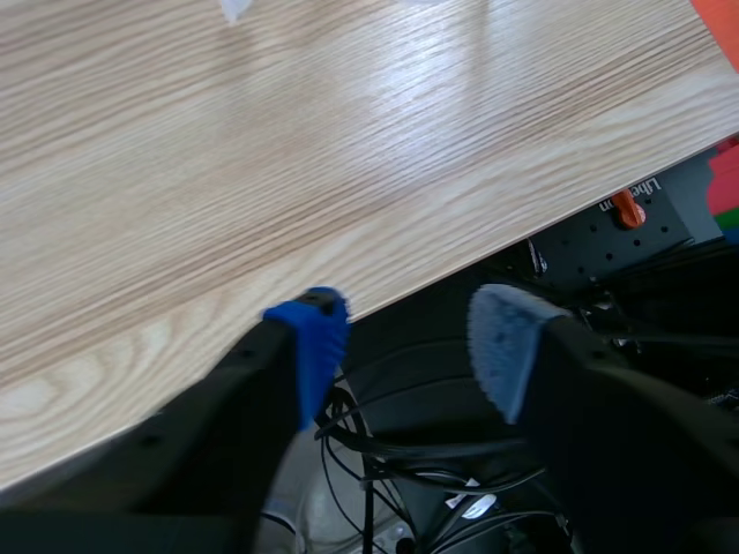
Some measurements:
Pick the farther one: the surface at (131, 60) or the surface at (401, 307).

The surface at (401, 307).

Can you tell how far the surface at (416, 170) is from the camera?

~19.9 centimeters.

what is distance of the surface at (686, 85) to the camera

~20.6 centimeters.

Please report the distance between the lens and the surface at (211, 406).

~8.3 centimeters.

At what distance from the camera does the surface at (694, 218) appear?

~42.7 centimeters.

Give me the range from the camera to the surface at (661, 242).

~42.1 centimeters.

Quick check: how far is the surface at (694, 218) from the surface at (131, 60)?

~47.3 centimeters.

